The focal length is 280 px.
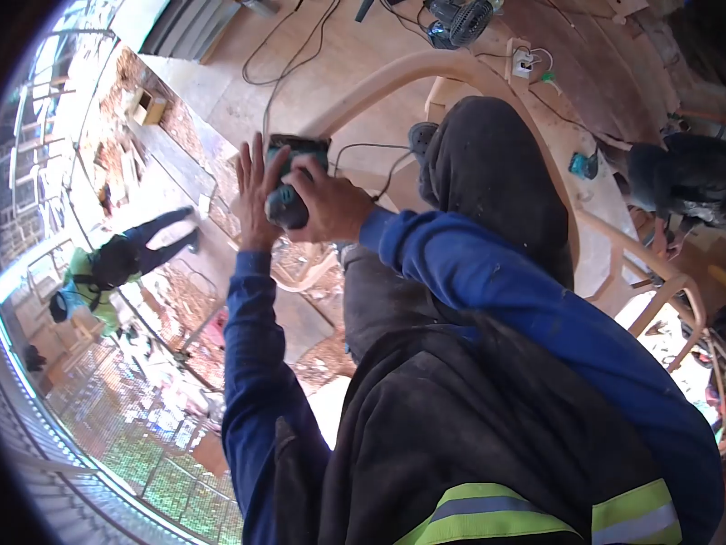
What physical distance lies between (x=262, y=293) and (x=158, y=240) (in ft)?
8.750

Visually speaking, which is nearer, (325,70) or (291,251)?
(325,70)

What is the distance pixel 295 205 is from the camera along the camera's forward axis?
1.169 ft

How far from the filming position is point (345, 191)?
0.357m

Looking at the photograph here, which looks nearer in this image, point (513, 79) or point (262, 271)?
point (262, 271)

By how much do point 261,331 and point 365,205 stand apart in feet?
0.744

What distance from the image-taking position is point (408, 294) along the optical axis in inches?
18.79

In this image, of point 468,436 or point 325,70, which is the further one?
point 325,70

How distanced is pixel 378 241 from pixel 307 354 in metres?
2.453

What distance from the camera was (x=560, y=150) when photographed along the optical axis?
2.869 feet

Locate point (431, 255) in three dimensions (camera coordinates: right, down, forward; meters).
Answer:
(0.076, -0.019, 0.308)

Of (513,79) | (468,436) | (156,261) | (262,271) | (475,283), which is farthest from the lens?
(156,261)

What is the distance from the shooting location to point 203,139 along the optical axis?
5.810 ft

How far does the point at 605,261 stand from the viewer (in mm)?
1043

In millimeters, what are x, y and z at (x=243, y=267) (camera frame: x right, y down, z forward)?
(-180, -8, 390)

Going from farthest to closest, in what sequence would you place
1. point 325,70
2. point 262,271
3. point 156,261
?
point 156,261
point 325,70
point 262,271

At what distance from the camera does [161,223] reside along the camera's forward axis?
1.973m

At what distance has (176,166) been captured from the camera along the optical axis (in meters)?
1.881

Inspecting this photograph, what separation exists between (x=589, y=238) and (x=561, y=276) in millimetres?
1221

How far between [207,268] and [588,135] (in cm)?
279.1

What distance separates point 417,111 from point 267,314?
979 millimetres

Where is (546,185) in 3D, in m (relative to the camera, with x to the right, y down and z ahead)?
(0.201, -0.100, 0.249)

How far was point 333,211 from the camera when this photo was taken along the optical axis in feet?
1.177
